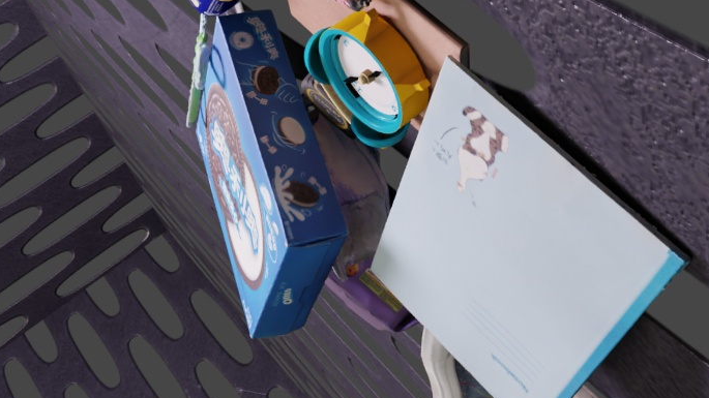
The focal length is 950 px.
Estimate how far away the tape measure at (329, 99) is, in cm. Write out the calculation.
Edge pixels: (301, 79), (350, 124)
Actual size ~ 5.5 cm
Size in pixels = sqrt((350 - 301)**2 + (124 - 79)**2) = 67 px
Distance = focal length * actual size / size in pixels = 950 * 5.5 / 67 = 78.0 cm
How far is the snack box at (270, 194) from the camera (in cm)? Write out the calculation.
Edge pixels: (222, 15), (305, 323)
Actual size ~ 29.1 cm
Size in pixels = sqrt((305 - 222)**2 + (323 - 15)**2) = 319 px
Distance = focal length * actual size / size in pixels = 950 * 29.1 / 319 = 86.7 cm
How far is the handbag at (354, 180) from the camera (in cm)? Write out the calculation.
Edge pixels: (310, 102), (339, 278)
Actual size ~ 16.8 cm
Size in pixels = sqrt((339 - 310)**2 + (278 - 102)**2) = 178 px
Distance = focal length * actual size / size in pixels = 950 * 16.8 / 178 = 89.7 cm
